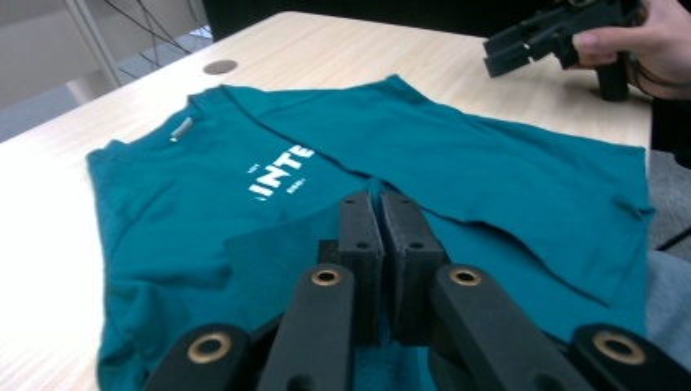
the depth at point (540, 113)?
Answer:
Depth: 37.1 centimeters.
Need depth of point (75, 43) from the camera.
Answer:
Maybe 136.8 centimeters.
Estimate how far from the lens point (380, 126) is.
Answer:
36.0 centimeters or so.
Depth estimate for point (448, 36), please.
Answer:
Estimated at 54.5 centimeters.
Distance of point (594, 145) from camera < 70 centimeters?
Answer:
yes
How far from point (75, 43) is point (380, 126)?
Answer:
Approximately 157.3 centimeters.
